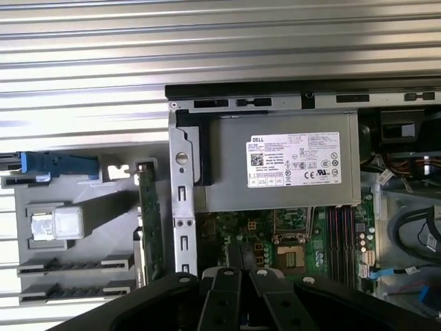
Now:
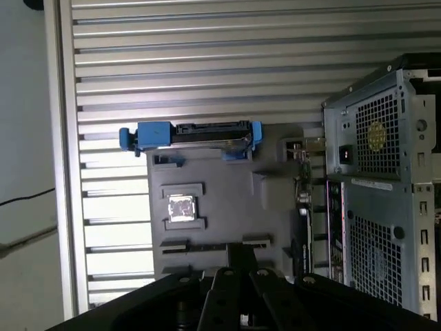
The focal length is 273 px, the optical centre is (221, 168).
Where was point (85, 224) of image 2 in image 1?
out of view
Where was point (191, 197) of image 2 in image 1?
[53, 216]
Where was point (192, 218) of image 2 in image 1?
[54, 237]
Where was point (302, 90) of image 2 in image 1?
hidden
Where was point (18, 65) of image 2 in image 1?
out of view
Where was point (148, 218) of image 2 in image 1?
[16, 236]
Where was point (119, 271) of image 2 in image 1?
out of view
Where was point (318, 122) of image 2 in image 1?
hidden
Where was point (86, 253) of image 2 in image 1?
out of view
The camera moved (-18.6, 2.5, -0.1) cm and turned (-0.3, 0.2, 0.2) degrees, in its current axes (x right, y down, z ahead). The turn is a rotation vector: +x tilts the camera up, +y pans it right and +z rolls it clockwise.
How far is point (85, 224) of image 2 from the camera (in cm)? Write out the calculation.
In image 1: out of view, so can't triangulate
Estimated depth ~ 37.9 cm
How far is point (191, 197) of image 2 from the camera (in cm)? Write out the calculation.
In image 1: (53, 216)
Lens distortion: small
Without the rotation = (53, 216) rotated by (0.3, -0.2, -0.2) degrees = (52, 215)
Disparity in x = 52 - 191 = -139 px
Pixels from centre = 52 - 221 = -169 px
Depth = (focal length * move right - pixels from centre * move ahead) / disparity = (273 * (-18.6) - (-169) * (-0.1)) / (-139) = (-5077.8 - 16.9) / (-139) = -5094.7 / (-139) = 36.7 cm
